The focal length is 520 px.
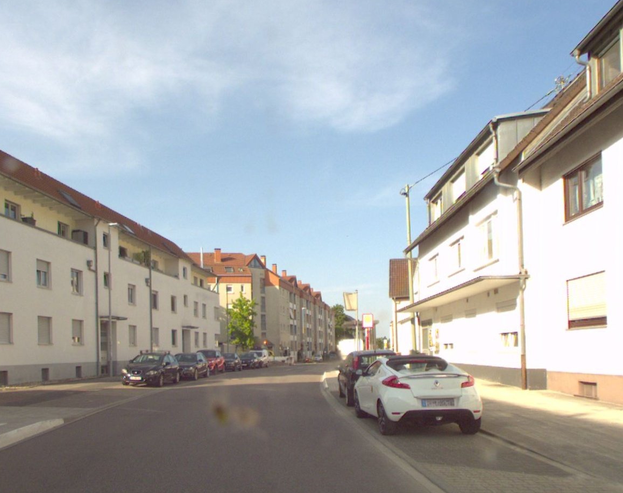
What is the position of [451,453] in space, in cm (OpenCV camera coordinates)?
(198, 292, 744)

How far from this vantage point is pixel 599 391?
13220 mm

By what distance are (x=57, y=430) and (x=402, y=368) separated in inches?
268

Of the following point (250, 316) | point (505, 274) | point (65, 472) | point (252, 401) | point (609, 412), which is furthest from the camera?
point (250, 316)

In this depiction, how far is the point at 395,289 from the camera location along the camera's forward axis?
49.8 m

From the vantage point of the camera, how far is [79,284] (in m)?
27.8

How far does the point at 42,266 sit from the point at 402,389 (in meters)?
21.7

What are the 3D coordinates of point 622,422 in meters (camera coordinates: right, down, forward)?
(5.36, 3.09, 9.62)

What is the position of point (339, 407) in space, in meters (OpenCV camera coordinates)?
(0.70, 4.12, 13.31)

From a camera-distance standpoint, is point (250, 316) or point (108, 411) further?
point (250, 316)

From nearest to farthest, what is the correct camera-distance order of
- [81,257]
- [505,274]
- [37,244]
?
[505,274]
[37,244]
[81,257]

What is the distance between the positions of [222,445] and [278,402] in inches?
274

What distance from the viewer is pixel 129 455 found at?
6.85 meters

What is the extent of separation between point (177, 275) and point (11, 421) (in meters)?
34.0

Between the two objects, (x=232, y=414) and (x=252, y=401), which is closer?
(x=232, y=414)

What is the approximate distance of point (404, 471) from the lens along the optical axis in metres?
6.22

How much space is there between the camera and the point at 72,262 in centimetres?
2704

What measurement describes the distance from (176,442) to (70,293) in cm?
2143

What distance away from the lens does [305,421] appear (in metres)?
10.5

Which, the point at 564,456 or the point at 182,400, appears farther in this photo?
the point at 182,400

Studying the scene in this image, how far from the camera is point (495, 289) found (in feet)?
60.8

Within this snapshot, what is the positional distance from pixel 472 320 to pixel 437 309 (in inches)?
181

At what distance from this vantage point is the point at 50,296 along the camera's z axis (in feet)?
80.9
